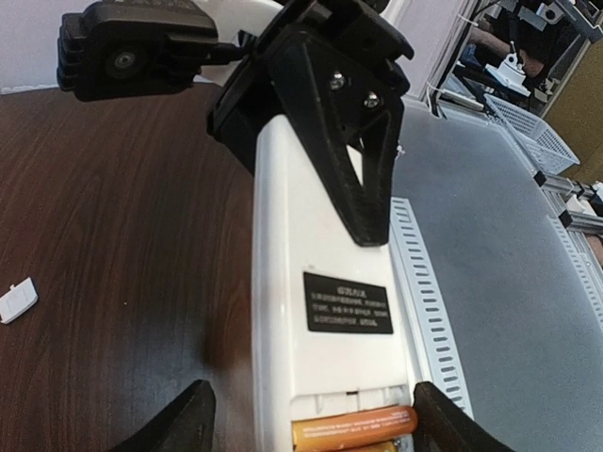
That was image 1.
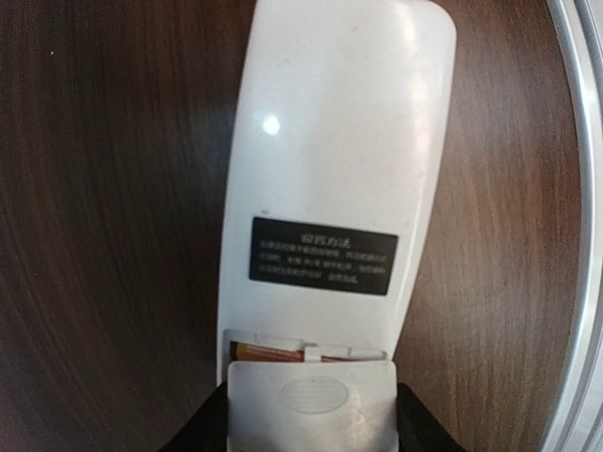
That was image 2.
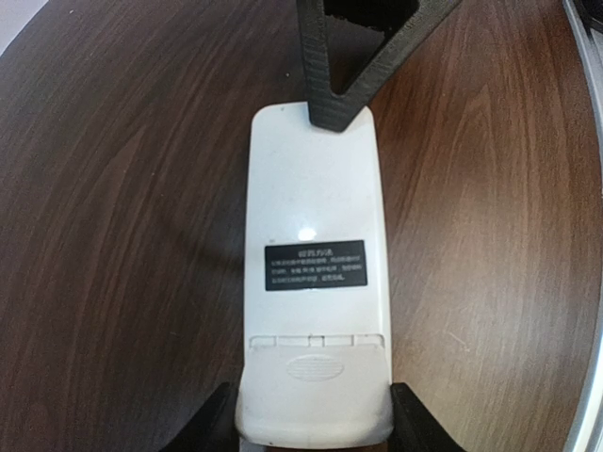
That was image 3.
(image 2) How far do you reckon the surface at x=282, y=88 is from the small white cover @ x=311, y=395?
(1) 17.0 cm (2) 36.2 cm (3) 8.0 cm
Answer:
(3)
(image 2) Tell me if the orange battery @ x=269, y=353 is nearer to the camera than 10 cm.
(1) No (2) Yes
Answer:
(2)
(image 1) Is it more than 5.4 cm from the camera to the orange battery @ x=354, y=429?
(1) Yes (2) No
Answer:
(1)
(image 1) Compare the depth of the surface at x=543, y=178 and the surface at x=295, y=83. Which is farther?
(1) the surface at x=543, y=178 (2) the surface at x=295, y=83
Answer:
(1)
